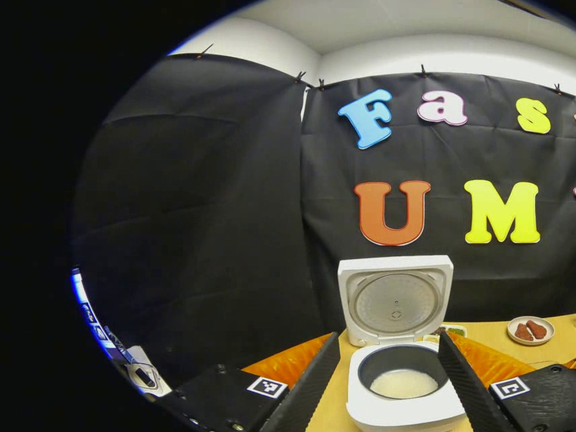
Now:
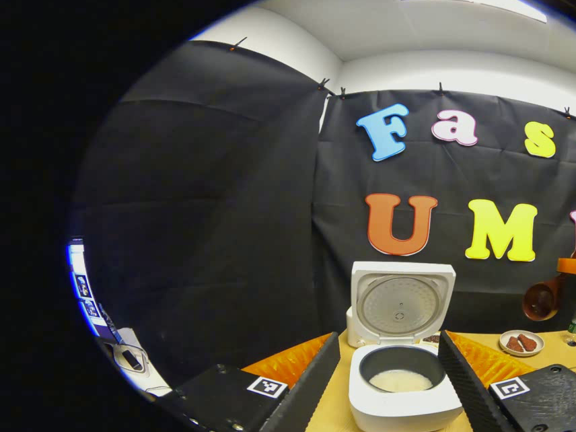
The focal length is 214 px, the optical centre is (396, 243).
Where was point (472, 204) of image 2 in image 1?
[468, 186]
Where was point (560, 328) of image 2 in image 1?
[570, 311]
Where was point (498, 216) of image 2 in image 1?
[497, 196]
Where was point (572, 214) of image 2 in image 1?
[575, 190]
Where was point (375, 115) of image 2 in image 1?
[356, 102]
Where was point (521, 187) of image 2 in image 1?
[518, 165]
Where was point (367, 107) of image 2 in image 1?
[348, 95]
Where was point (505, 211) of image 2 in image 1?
[504, 191]
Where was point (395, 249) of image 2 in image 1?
[390, 240]
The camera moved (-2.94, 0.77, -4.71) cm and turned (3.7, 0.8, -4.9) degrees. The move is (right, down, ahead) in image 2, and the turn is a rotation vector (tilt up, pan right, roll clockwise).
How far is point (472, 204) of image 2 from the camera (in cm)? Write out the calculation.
In image 1: (468, 186)
Lens distortion: too large to triangulate
Depth ≈ 88.0 cm
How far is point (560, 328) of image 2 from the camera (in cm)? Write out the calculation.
In image 1: (570, 311)
Lens distortion: too large to triangulate
Depth ≈ 76.3 cm
